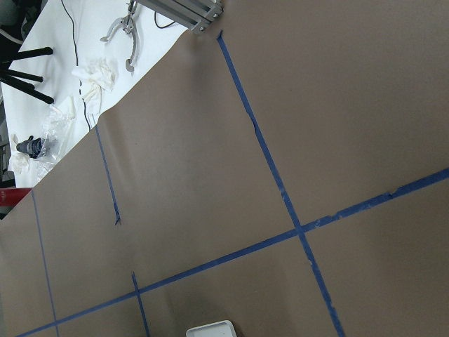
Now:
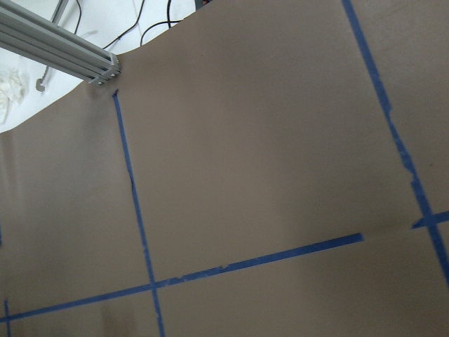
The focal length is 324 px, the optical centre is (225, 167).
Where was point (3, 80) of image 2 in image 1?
[93, 70]
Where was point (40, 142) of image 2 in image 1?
[145, 110]
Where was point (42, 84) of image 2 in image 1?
[131, 64]
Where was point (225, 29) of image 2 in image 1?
out of view
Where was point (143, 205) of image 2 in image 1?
[272, 145]
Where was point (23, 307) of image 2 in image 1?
[153, 278]
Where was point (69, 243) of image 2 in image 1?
[192, 204]
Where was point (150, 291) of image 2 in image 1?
[297, 236]
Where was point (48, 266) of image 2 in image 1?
[172, 232]
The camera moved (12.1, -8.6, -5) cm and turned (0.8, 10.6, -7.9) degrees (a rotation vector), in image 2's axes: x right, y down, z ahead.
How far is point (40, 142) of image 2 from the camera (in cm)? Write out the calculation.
Same point in image 1: (145, 110)
Lens distortion: small
Corrected for the turn = (145, 110) rotated by (-0.8, -10.6, 7.9) degrees = (87, 96)
Parallax in x = 87 − 40 = 47 px
Pixels from centre = 87 − 225 = -138 px
Depth = (focal length × move right − pixels from centre × move ahead) / parallax = (324 × 12.1 − (-138) × (-5)) / 47 = (3920.4 − 690) / 47 = 3230.4 / 47 = 68.7 cm
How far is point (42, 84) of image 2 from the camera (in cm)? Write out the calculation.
Same point in image 1: (131, 64)
Lens distortion: small
Corrected for the turn = (131, 64) rotated by (-0.8, -10.6, 7.9) degrees = (79, 45)
Parallax in y = 45 − 84 = -39 px
Pixels from centre = 45 − 167 = -122 px
Depth = (focal length × move down − pixels from centre × move ahead) / parallax = (324 × (-8.6) − (-122) × (-5)) / (-39) = (-2786.4 − 610) / (-39) = -3396.4 / (-39) = 87.1 cm
